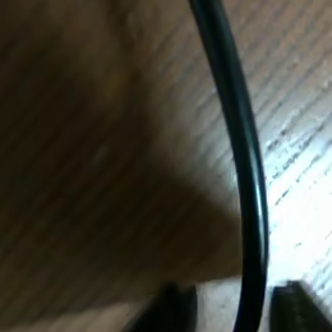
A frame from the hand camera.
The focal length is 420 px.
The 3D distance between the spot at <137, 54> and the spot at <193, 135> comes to 21mm.
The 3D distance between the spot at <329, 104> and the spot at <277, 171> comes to 20mm.
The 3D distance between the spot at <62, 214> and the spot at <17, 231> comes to 10mm.
